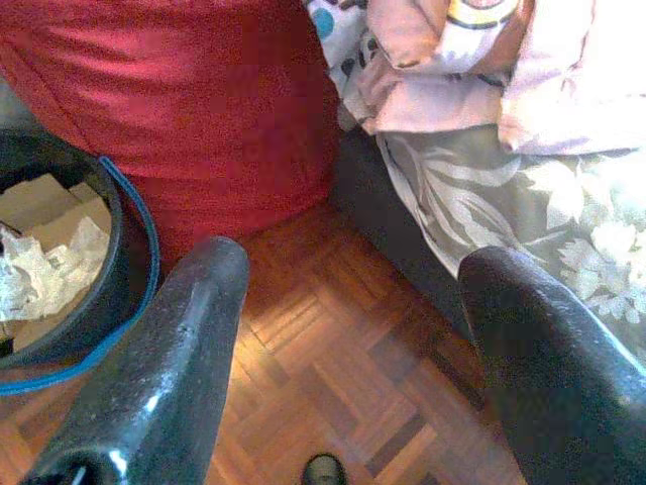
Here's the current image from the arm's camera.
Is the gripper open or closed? The gripper is open, with a wide gap between its fingers.
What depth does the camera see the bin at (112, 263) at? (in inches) 16.9
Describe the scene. Two dark gripper fingers reach over a wooden parquet floor. On the left is a black bin holding cardboard and crumpled white material, with a blue cord beside it and a large red fabric object behind. On the right is what looks like a bed with a grey and white floral cover and pink printed fabric on top.
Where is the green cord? The cord is blue, not green, and it runs along the right side of the black bin on the left.
